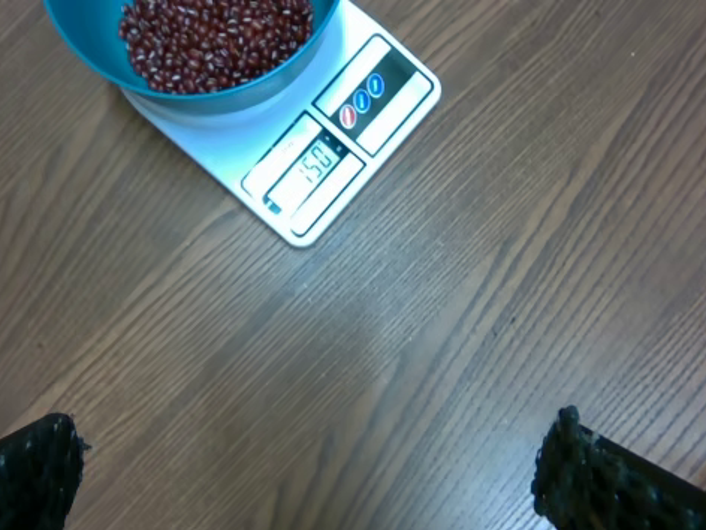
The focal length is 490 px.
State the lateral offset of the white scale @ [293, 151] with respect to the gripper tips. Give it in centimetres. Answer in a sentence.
In the left-right direction, the white scale @ [293, 151] is displaced from the claw by 1.6cm left.
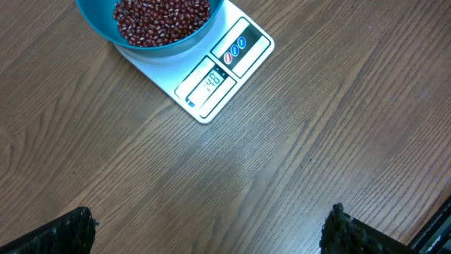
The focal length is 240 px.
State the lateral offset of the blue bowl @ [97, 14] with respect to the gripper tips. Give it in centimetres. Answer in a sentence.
In the left-right direction, the blue bowl @ [97, 14] is displaced from the claw by 13.1cm left.
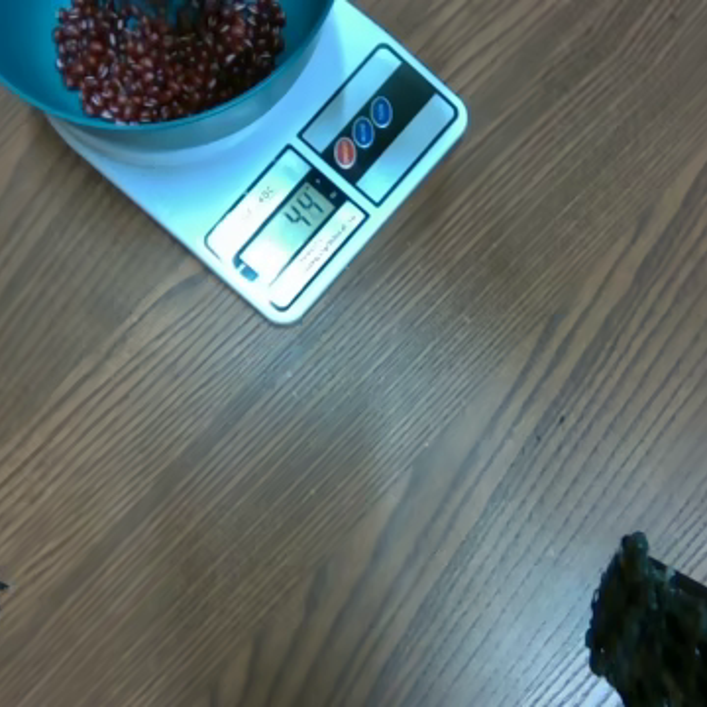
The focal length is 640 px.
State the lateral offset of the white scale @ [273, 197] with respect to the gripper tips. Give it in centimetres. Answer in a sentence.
In the left-right direction, the white scale @ [273, 197] is displaced from the claw by 1.6cm left.
